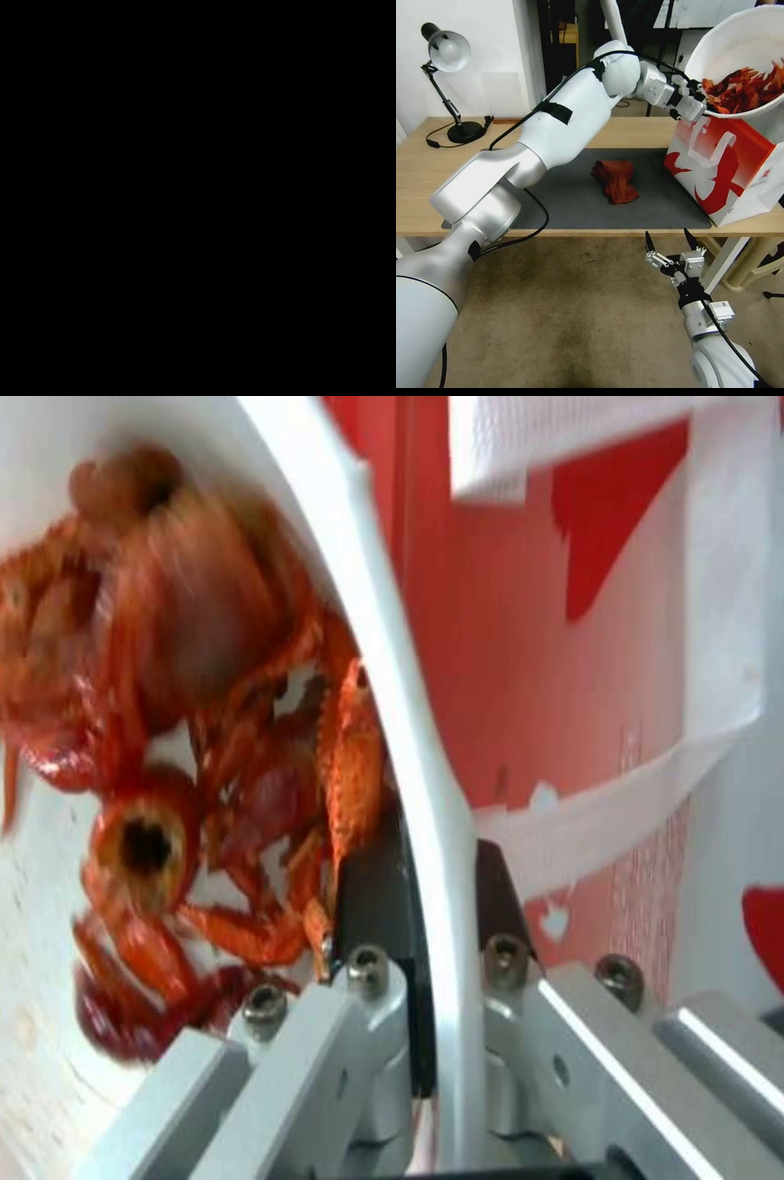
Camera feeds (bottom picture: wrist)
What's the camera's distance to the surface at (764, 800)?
26.5 centimetres

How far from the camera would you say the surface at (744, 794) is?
25.9 centimetres

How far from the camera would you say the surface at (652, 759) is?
23.3 centimetres

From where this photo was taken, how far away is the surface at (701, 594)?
21.9 centimetres

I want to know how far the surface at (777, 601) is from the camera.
23.4 centimetres

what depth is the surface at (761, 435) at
21.0 centimetres

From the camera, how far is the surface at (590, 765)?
22.1 centimetres

